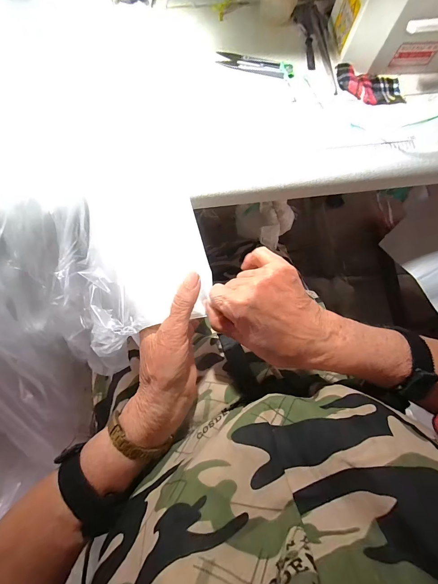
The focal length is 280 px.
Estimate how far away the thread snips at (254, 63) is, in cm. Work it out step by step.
Edge pixels: (217, 58), (293, 73)
Real size: about 9.9 cm
Size in the image = sqrt((293 - 217)^2 + (73 - 58)^2) = 77 px
Depth = focal length * real size / size in the image = 280 * 9.9 / 77 = 36.0 cm
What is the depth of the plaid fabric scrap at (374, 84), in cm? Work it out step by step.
Edge pixels: (336, 77), (403, 97)
Real size: about 8.9 cm
Size in the image = sqrt((403 - 336)^2 + (97 - 77)^2) = 70 px
Depth = focal length * real size / size in the image = 280 * 8.9 / 70 = 35.6 cm
